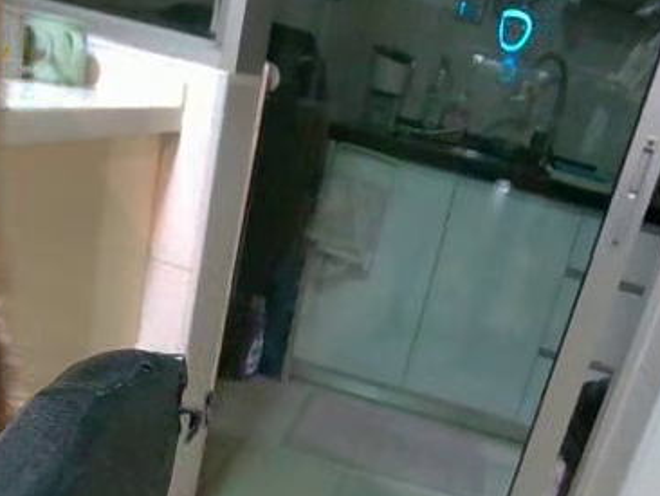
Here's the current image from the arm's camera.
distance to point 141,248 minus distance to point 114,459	913 mm
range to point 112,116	857 mm
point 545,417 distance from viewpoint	1119 mm
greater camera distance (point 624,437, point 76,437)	point 624,437
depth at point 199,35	1024 mm
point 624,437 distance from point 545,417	157 mm
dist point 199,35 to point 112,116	228 mm
